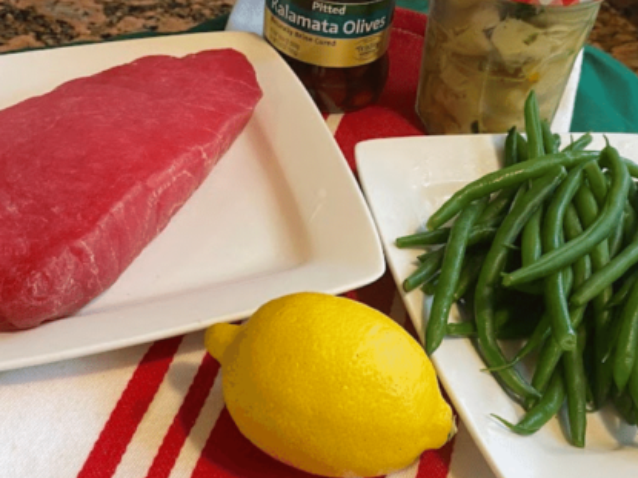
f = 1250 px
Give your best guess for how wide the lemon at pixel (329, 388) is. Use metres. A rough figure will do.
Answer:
0.06
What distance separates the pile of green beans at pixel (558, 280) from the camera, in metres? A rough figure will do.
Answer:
0.50
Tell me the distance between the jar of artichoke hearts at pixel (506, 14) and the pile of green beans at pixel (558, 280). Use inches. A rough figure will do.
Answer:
5
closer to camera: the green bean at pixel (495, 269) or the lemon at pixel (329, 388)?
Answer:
lemon
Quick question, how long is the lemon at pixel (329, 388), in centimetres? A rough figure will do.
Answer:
9
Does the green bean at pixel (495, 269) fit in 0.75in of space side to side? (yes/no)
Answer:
yes
